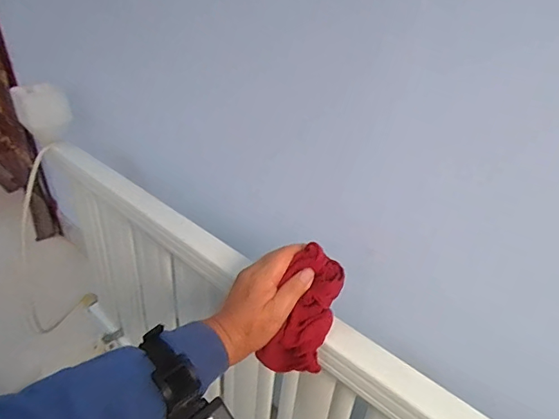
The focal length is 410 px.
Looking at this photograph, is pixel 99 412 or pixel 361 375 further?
pixel 361 375

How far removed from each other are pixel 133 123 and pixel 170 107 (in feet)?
0.493

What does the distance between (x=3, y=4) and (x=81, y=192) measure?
650 mm

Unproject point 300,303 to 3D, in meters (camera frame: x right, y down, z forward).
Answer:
(0.021, 0.098, 0.427)

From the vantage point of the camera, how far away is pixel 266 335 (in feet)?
1.340

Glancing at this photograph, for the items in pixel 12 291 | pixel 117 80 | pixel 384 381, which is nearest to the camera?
pixel 384 381

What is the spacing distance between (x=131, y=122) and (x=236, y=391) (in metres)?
0.700

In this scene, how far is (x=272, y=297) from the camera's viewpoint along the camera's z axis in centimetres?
41.6

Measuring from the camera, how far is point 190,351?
15.83 inches

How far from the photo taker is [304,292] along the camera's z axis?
42.5cm

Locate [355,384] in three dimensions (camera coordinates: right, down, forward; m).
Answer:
(0.079, 0.183, 0.430)

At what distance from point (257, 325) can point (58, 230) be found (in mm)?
1292

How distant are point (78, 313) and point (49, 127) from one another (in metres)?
0.446

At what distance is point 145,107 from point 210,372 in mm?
839

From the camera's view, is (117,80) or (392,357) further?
(117,80)

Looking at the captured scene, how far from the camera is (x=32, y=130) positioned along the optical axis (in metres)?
0.796

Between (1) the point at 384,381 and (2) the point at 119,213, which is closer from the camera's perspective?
(1) the point at 384,381

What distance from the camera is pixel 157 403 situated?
0.352 metres

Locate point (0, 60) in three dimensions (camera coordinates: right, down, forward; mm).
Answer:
(-860, -461, 1265)

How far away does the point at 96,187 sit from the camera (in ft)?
2.436

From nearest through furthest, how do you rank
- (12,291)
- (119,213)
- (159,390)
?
(159,390), (119,213), (12,291)

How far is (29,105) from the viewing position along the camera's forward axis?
745mm

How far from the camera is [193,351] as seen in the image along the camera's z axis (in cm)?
40.4
